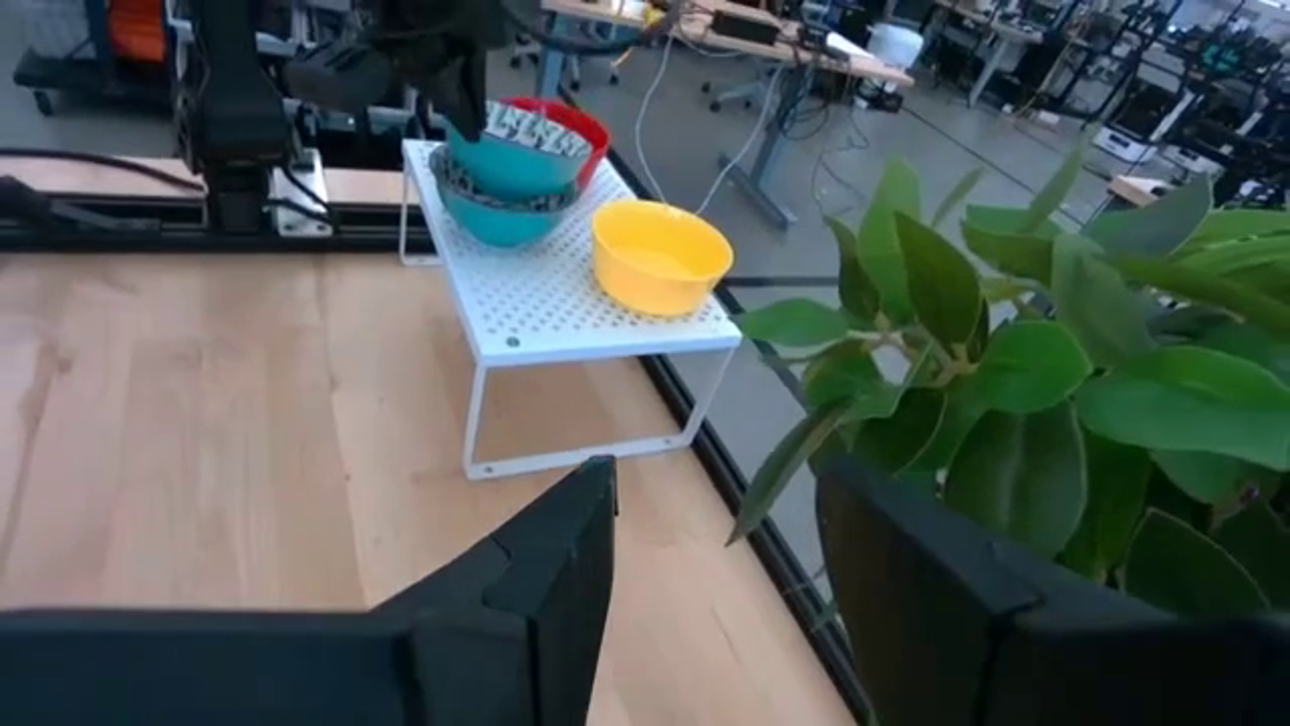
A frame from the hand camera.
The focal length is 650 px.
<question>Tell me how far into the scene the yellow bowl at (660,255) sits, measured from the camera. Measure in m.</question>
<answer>Estimated at 0.571m.</answer>
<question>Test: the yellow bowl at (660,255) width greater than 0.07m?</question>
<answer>Yes</answer>
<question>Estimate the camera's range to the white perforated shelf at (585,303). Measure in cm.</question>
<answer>About 51.5cm from the camera.</answer>
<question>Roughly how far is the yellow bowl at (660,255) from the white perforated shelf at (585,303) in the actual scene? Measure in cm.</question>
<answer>Looks like 9.5cm.</answer>
